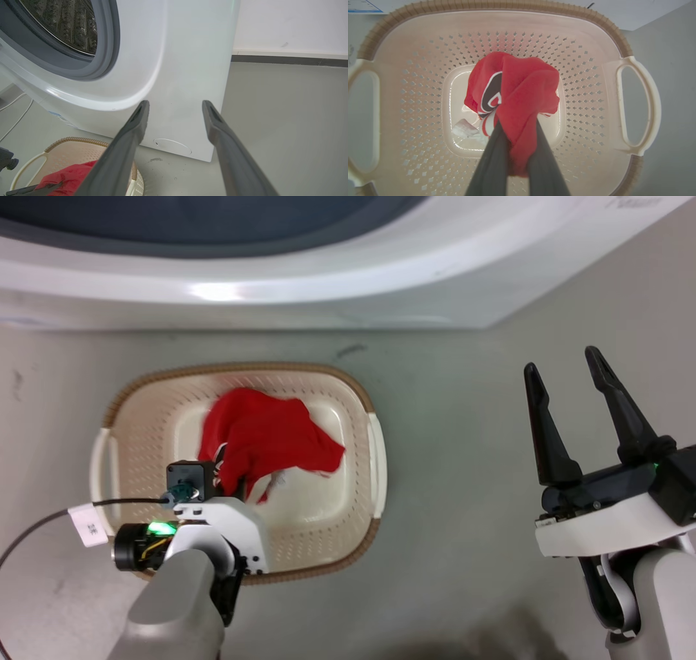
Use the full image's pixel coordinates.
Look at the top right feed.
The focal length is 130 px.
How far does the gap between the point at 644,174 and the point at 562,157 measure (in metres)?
0.253

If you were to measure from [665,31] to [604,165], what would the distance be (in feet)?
1.420

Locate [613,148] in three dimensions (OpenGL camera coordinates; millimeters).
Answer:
(129, -75, -183)

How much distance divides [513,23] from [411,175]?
233 millimetres

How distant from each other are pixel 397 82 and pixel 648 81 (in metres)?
0.294

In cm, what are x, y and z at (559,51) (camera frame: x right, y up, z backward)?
(6.5, 7.2, -22.6)

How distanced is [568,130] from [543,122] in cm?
5.5

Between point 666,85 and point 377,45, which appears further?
point 666,85

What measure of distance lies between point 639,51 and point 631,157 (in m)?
0.308

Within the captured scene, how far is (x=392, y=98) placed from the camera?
0.508 ft

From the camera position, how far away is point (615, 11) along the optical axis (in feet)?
0.752

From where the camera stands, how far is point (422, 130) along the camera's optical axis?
0.682ft

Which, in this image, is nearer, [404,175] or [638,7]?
[404,175]

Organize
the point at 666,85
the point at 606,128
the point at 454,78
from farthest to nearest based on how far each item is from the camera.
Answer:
the point at 666,85 > the point at 454,78 > the point at 606,128

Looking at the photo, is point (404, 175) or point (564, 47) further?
point (564, 47)

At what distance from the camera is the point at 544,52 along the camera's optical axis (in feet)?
0.756

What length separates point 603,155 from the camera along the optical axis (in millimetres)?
194

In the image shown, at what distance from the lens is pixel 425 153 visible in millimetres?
198

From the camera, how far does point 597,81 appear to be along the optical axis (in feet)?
0.707

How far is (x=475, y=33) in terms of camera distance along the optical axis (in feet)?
0.612

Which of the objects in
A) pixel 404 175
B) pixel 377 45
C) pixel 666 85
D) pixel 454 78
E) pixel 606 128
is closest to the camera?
pixel 377 45

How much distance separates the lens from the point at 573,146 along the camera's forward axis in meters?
0.256

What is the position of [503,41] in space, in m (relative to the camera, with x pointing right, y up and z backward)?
(-0.026, 0.081, -0.204)
